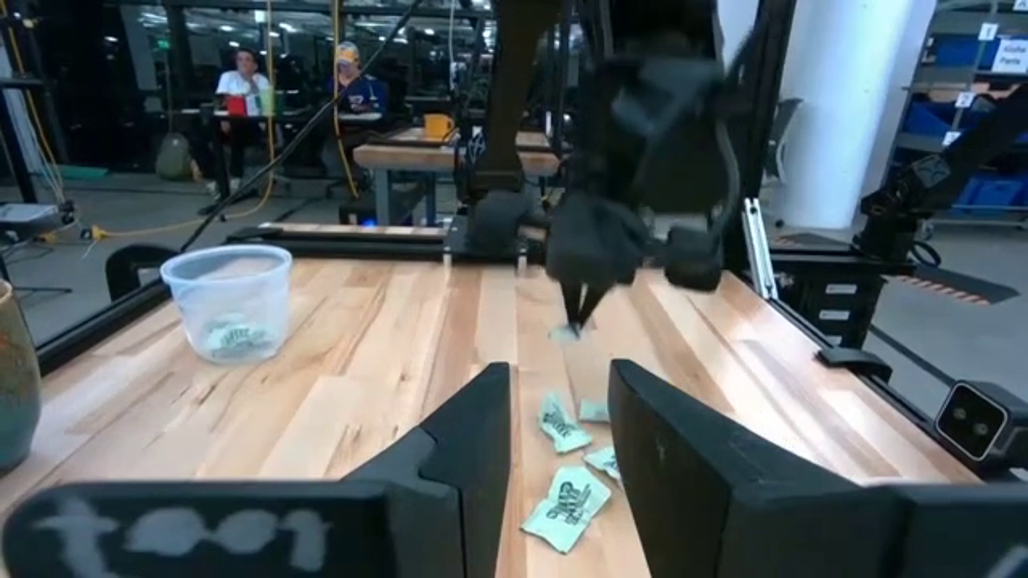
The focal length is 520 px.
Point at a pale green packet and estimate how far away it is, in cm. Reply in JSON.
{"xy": [580, 495], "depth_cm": 32.7}
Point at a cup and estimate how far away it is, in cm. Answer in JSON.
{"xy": [437, 121], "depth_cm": 223.5}
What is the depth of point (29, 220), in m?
3.159
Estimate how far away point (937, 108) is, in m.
3.803
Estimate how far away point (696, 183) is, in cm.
28.2
